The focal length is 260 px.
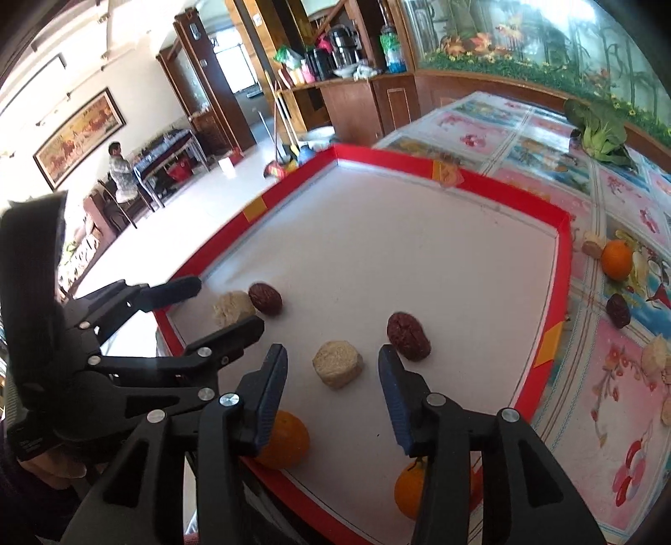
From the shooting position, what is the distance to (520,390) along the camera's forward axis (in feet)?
0.333

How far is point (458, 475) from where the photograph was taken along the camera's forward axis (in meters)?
0.044

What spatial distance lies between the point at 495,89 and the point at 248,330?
134.3 centimetres

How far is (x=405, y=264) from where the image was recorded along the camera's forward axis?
0.175 m

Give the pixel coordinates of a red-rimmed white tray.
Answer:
(562, 293)

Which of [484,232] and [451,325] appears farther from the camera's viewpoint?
[484,232]

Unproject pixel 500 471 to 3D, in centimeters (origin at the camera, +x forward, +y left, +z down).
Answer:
(4.4, -4.5, 5.1)

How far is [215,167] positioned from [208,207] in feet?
4.297

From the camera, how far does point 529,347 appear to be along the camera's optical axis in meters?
0.116

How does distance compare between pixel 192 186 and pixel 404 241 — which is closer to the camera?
pixel 404 241

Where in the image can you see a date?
[619, 310]

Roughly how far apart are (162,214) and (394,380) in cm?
339.1

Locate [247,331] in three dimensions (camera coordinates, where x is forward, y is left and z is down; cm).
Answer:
(14.2, 4.9, 2.8)

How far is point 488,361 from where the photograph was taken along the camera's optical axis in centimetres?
12.0

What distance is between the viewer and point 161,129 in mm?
3100

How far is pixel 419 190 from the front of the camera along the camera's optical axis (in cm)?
22.1

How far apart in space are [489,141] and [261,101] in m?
4.587

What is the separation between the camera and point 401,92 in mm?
1069

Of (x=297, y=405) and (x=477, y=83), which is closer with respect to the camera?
(x=297, y=405)
